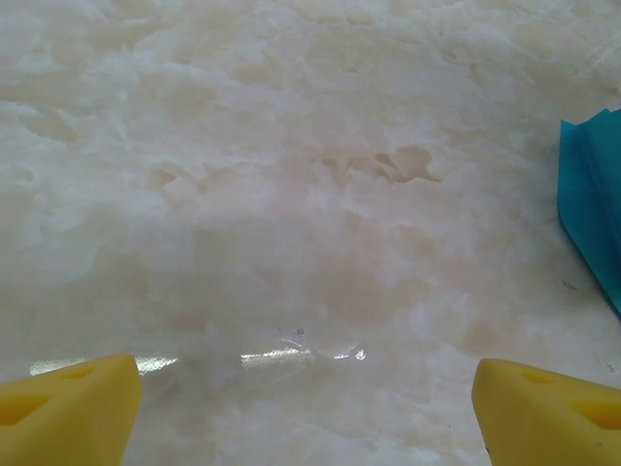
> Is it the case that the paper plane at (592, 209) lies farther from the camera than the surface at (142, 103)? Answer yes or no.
Yes
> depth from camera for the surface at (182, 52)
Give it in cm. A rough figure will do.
It's 23 cm away.
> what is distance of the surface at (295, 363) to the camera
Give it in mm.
191 mm or so.
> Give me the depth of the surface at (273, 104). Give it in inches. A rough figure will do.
Estimated at 9 in.
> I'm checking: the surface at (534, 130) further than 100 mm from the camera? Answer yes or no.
Yes
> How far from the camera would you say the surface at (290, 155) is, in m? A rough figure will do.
Around 0.23 m.
